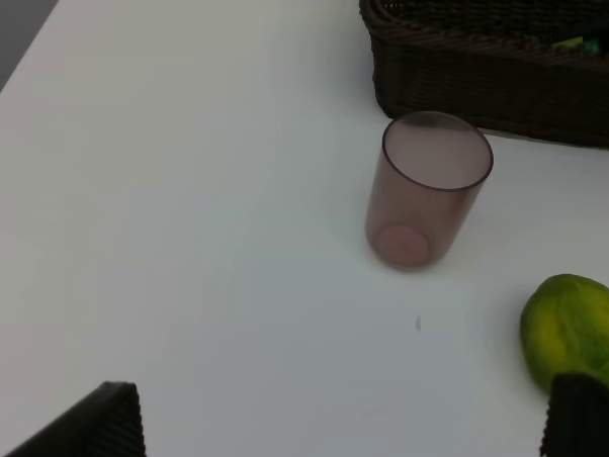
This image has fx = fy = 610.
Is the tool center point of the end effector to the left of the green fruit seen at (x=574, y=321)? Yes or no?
yes
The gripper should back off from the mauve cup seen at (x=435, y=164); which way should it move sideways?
left
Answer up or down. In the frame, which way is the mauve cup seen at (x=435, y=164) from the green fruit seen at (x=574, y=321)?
up
